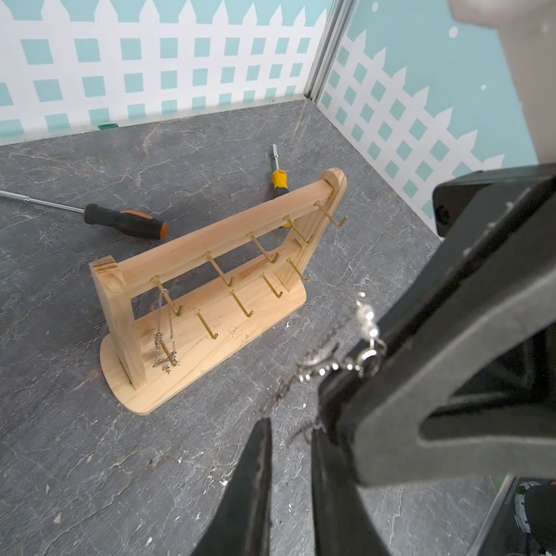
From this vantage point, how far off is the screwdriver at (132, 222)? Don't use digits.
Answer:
Three hundred ninety-eight millimetres.
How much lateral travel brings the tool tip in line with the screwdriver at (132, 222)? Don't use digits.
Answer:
One hundred ninety-seven millimetres left.
